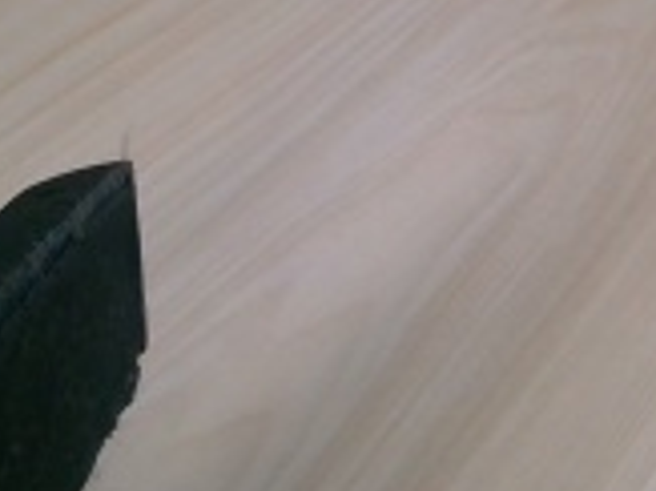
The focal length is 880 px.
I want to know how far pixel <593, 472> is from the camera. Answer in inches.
9.3 inches
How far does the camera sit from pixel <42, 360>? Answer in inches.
3.0 inches
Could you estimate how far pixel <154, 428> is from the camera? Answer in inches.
9.4 inches
